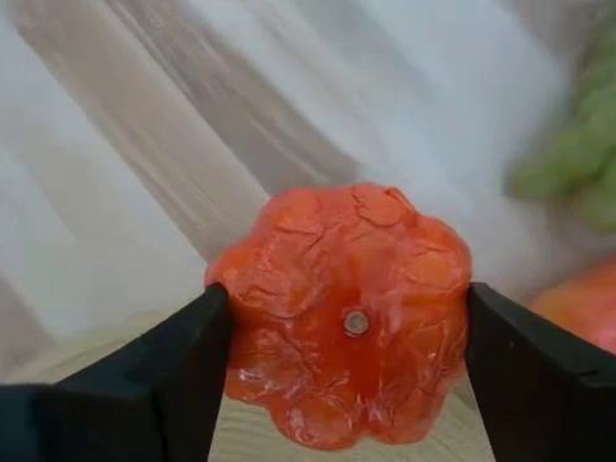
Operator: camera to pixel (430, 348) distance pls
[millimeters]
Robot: 96 millimeters
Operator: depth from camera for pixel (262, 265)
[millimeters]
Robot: 100 millimeters
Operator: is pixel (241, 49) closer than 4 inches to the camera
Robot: no
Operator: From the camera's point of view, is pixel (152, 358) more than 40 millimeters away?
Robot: yes
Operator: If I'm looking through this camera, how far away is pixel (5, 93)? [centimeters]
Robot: 21.7 centimeters
